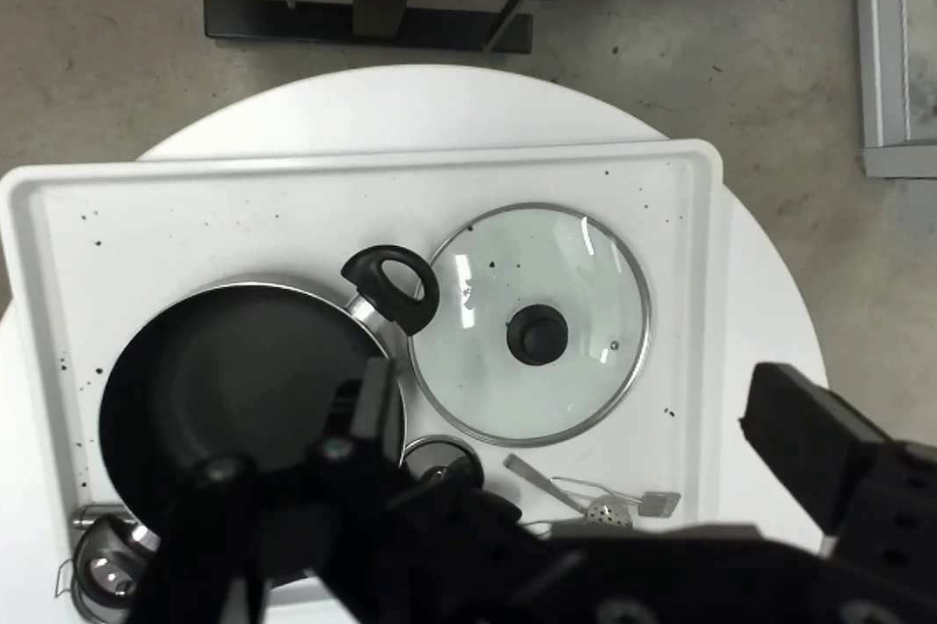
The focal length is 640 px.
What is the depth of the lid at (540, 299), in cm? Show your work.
True size ≈ 25.0 cm
Opposite edges: (502, 444), (565, 207)
Apparent size = √((565 − 502)² + (444 − 207)²) = 245 px
Depth = focal length × true size / apparent size = 640 × 25.0 / 245 = 65.3 cm
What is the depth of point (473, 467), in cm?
66.2
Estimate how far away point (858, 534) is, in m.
0.089
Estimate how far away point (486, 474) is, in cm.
67.2
